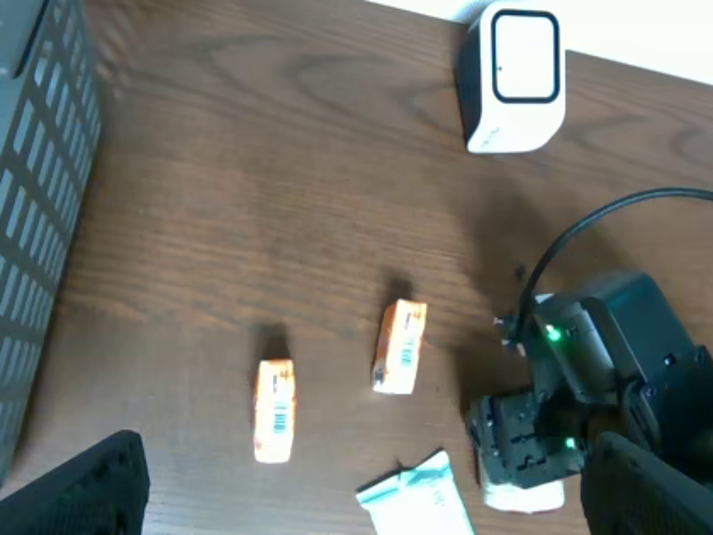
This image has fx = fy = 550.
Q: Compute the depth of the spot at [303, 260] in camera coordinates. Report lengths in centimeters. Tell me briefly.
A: The distance from the camera to the spot at [303, 260] is 49.7 centimeters.
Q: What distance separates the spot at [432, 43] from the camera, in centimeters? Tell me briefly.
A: The camera is separated from the spot at [432, 43] by 58.0 centimeters.
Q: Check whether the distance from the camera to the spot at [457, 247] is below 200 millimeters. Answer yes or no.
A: No.
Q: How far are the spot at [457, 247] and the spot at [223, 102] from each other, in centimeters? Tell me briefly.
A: From the spot at [457, 247] to the spot at [223, 102] it is 26.0 centimeters.
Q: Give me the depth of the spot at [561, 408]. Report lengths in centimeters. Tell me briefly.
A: Measured from the camera, the spot at [561, 408] is 36.8 centimeters away.
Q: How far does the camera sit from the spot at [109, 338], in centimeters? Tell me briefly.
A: Relative to the camera, the spot at [109, 338] sits at a depth of 44.5 centimeters.
